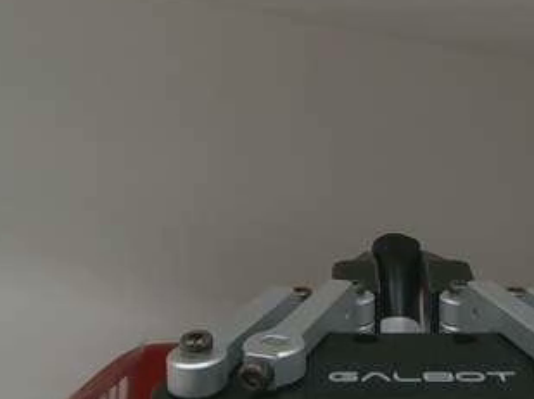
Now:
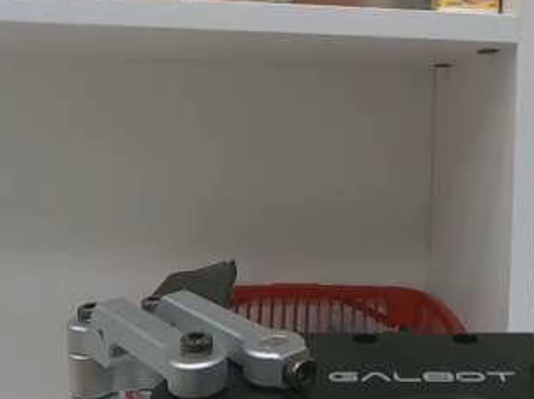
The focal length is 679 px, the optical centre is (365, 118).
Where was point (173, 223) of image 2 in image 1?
[168, 244]
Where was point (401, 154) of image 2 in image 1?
[529, 198]
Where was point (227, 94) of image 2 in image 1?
[277, 63]
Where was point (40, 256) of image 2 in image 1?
out of view
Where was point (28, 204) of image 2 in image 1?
out of view
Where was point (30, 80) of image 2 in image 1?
out of view
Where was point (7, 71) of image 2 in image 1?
out of view
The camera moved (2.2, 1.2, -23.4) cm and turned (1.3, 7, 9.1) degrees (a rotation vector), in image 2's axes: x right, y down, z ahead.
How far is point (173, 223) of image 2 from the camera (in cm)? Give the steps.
In image 1: (168, 244)
Lens distortion: small
Corrected for the turn = (168, 244) rotated by (-1.3, -7, -9.1) degrees = (99, 304)
Parallax in y = 304 - 223 = 81 px
Pixels from centre = 304 - 118 = 186 px
Depth = (focal length * move down - pixels from centre * move ahead) / parallax = (679 * 1.2 - 186 * (-23.4)) / 81 = (814.8 - (-4352.4)) / 81 = 5167.2 / 81 = 63.8 cm
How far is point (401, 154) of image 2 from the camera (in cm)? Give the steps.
In image 1: (529, 198)
Lens distortion: small
Corrected for the turn = (529, 198) rotated by (-1.3, -7, -9.1) degrees = (455, 192)
Parallax in x = 455 - 401 = 54 px
Pixels from centre = 455 - 365 = 90 px
Depth = (focal length * move right - pixels from centre * move ahead) / parallax = (679 * 2.2 - 90 * (-23.4)) / 54 = (1493.8 - (-2106)) / 54 = 3599.8 / 54 = 66.7 cm
